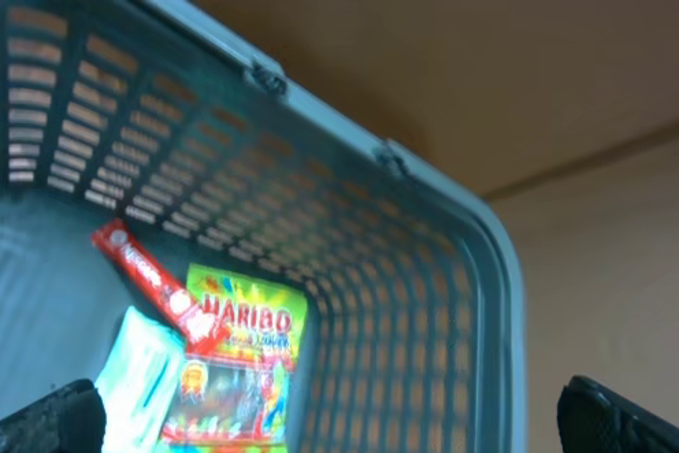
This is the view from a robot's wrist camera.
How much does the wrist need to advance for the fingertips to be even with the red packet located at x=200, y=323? ~11.2 in.
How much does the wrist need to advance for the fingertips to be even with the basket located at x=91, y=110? ~9.2 in.
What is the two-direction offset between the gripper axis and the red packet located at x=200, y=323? Left 5.1 in; down 7.3 in.
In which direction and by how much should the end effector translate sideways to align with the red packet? Left 5.1 in.
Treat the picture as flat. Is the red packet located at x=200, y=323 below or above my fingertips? Above.
